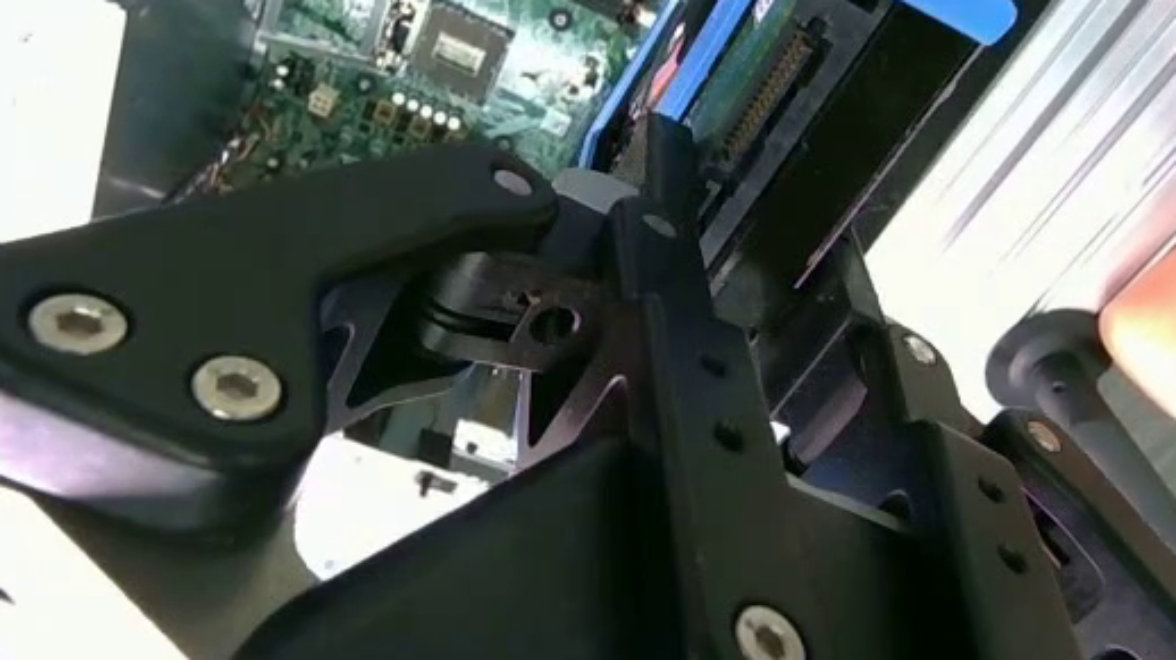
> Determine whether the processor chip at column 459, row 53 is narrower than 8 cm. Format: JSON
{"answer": true}
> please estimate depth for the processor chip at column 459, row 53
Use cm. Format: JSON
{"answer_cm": 44.2}
